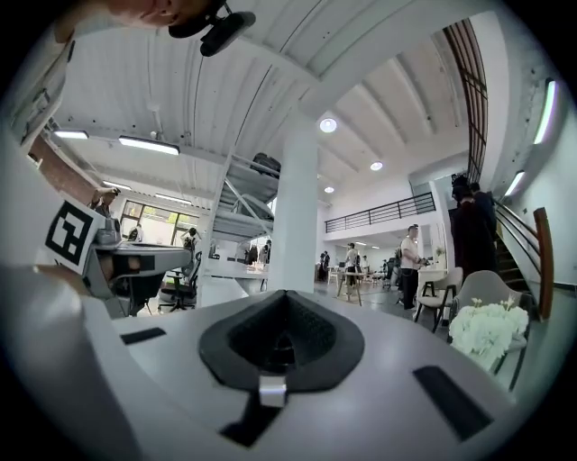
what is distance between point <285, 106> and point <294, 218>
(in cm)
148.2 centimeters

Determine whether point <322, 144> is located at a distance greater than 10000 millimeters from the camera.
Nope

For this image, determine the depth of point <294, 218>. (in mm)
886 millimeters

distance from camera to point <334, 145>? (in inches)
199.7 inches

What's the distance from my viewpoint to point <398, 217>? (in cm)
463.8 centimeters

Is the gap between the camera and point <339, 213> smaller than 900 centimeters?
Yep

